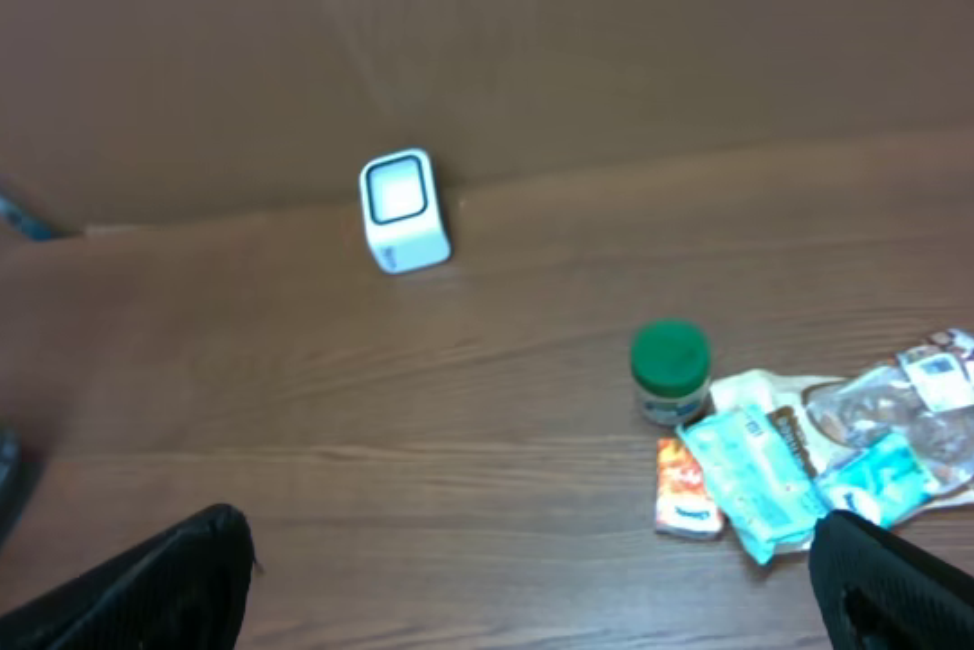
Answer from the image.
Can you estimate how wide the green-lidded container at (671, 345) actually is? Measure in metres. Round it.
0.06 metres
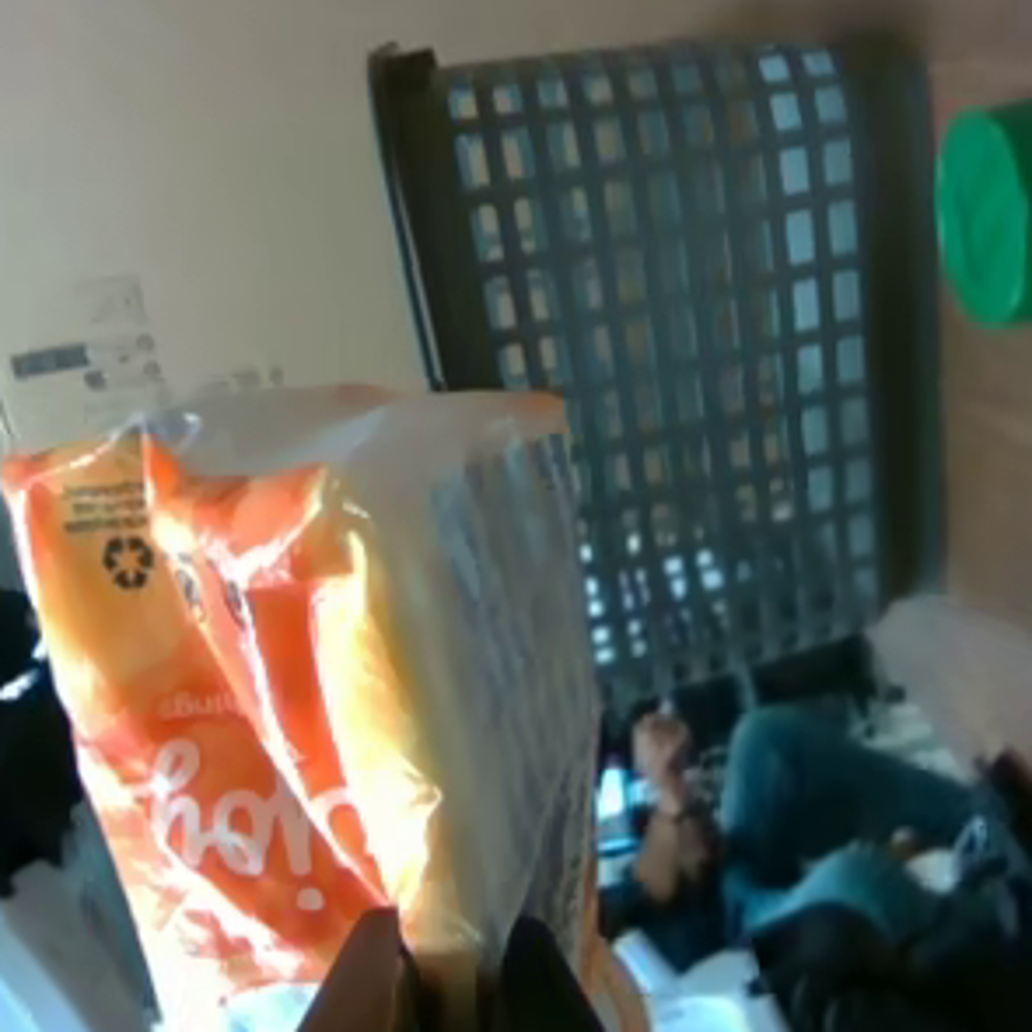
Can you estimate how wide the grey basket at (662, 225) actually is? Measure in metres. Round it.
0.28 metres
